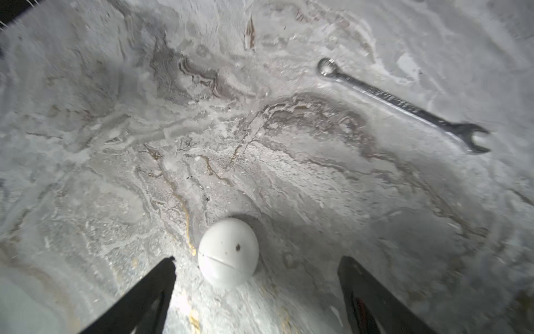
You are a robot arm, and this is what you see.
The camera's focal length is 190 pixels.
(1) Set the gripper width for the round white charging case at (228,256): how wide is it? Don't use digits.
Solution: two inches
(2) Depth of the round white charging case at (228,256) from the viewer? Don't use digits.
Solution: six inches
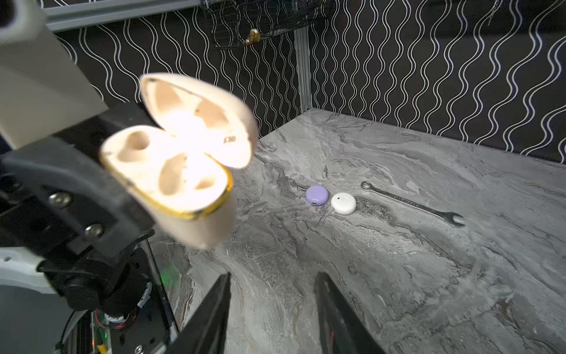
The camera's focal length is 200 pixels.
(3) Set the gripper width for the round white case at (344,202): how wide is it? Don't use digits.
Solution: two inches
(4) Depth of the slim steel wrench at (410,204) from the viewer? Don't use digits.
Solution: fifteen inches
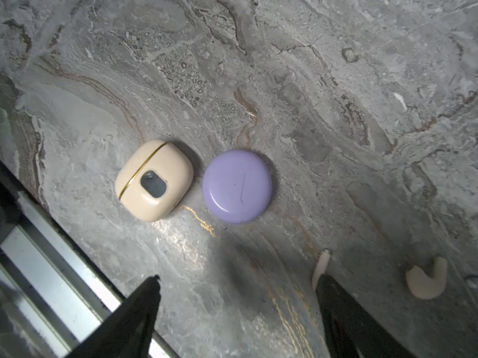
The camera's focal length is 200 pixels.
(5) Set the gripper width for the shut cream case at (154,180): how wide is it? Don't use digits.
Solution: two inches
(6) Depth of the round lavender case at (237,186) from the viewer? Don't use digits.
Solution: five inches
